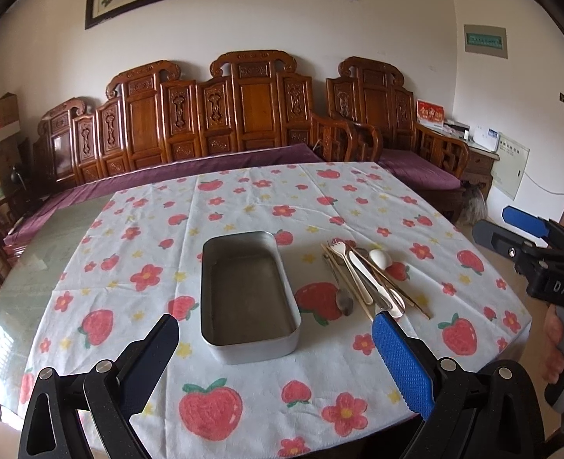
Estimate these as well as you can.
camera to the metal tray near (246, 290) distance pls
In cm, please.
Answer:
37 centimetres
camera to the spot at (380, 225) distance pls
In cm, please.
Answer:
53 centimetres
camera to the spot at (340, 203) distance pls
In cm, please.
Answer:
61 centimetres
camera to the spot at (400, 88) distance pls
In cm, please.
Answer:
136 centimetres
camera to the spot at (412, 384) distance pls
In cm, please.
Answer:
7 centimetres
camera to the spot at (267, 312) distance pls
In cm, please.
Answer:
34 centimetres
